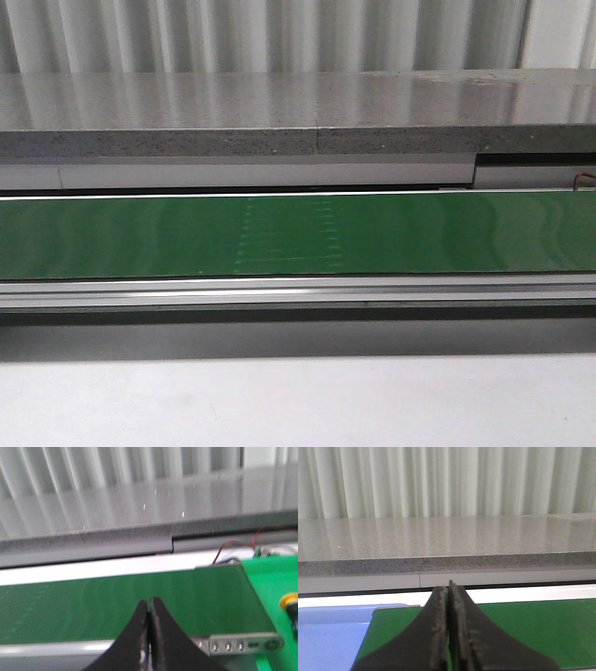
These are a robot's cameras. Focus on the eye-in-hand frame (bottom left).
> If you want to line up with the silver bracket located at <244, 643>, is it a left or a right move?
For the silver bracket located at <244, 643>, it's right.
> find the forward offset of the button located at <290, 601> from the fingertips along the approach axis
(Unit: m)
0.176 m or so.
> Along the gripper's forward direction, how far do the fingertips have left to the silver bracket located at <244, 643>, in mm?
101 mm or so.
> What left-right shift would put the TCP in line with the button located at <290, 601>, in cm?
From here, 19.7 cm to the right.
